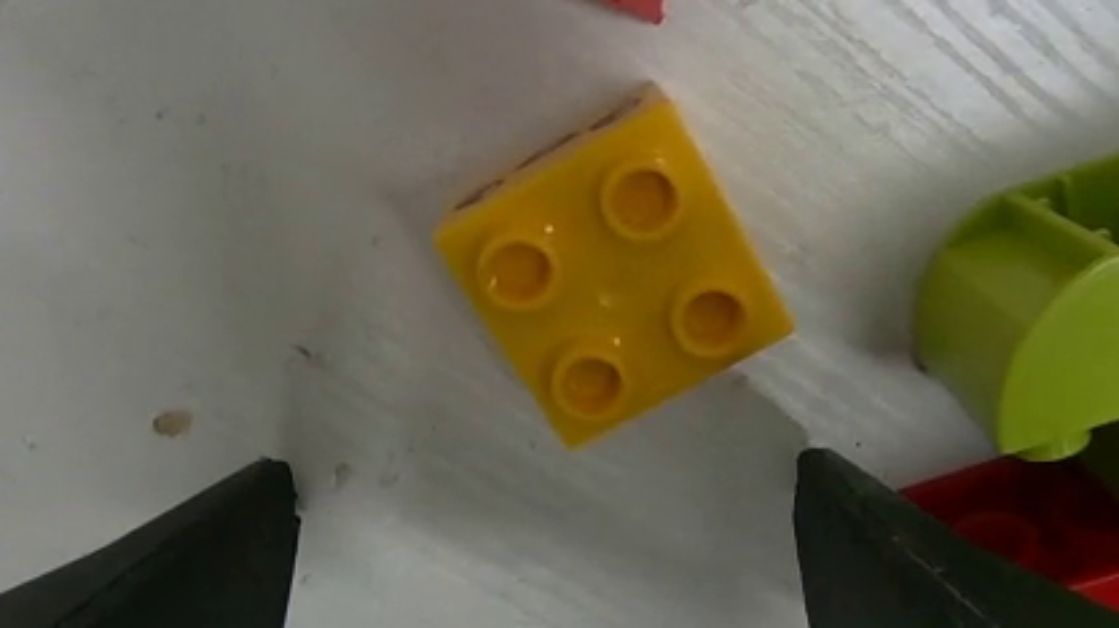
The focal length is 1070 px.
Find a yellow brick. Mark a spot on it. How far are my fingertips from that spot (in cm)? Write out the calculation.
Where the fingertips would meet: at (545, 478), depth ≈ 14.9 cm
Yellow brick: at (605, 258), depth ≈ 12.1 cm
Forward = object depth - fingertip depth = 12.1 - 14.9 = -2.8 cm
Right of the fingertips ≈ 0.8 cm
Down from the fingertips ≈ -2.9 cm
Distance = √(forward² + right² + down²) = √((-2.8)² + 0.8² + (-2.9)²) = 4.1 cm
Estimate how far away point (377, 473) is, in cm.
15.1
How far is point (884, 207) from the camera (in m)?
0.139
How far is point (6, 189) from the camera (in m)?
0.136
